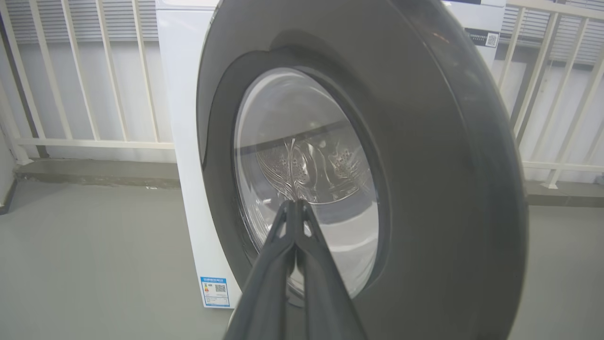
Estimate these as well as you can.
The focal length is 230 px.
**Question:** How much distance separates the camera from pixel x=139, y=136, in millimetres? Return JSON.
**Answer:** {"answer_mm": 1201}

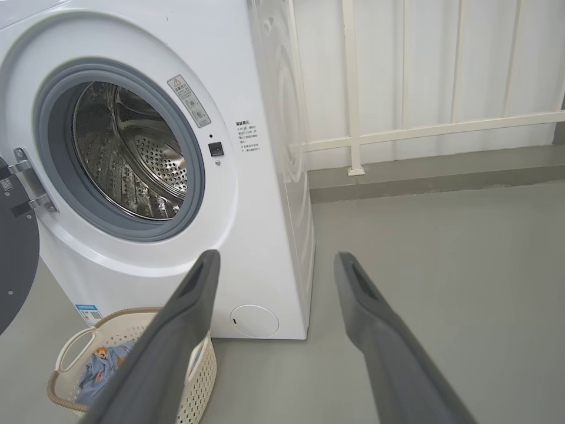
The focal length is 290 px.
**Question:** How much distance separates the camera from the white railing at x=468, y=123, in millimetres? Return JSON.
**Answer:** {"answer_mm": 1151}

